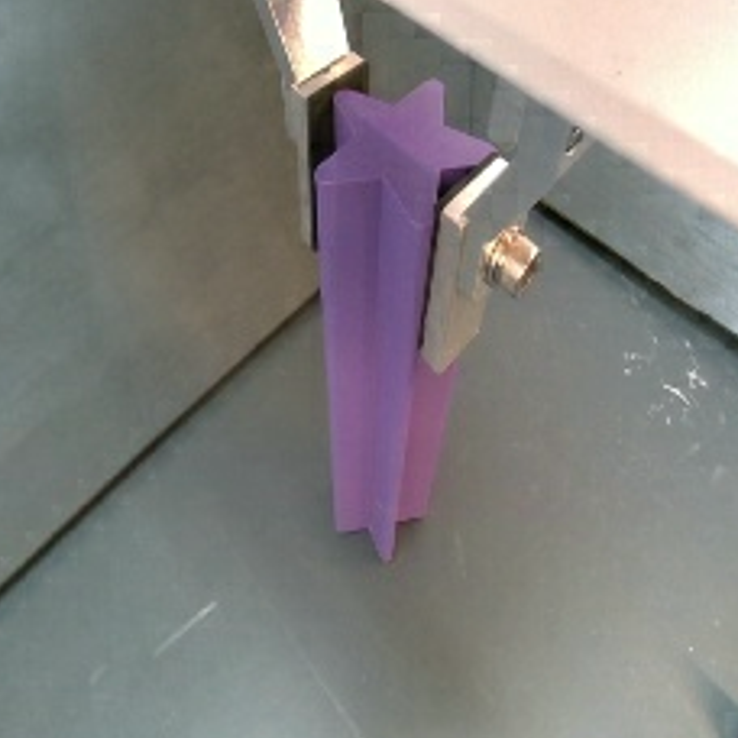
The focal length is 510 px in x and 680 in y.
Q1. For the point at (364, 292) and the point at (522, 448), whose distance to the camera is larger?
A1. The point at (522, 448) sits farther back.

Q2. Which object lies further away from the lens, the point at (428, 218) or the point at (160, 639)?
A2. I'd go with the point at (160, 639).

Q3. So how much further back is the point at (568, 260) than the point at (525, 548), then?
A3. 0.086 m more distance.

